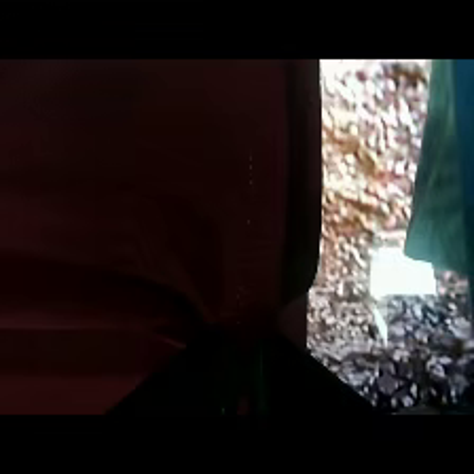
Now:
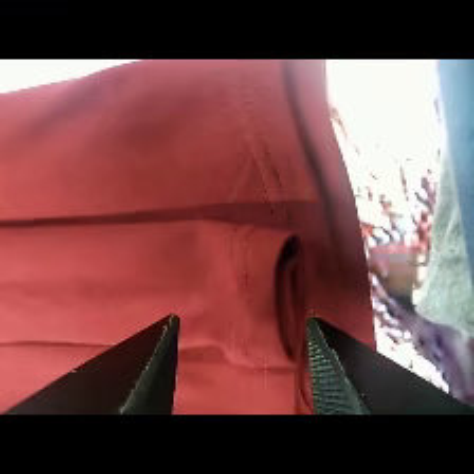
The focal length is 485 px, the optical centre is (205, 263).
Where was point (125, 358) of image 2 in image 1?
on the gripper
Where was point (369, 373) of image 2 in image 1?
on the gripper
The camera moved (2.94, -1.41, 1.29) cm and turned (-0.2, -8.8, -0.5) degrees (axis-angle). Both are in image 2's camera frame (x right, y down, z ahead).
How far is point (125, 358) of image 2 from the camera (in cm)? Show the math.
In image 1: it moves with the camera, so can't triangulate
Estimated depth ≈ 13.3 cm
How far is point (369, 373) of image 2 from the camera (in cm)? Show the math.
In image 1: it moves with the camera, so can't triangulate
Estimated depth ≈ 13.2 cm
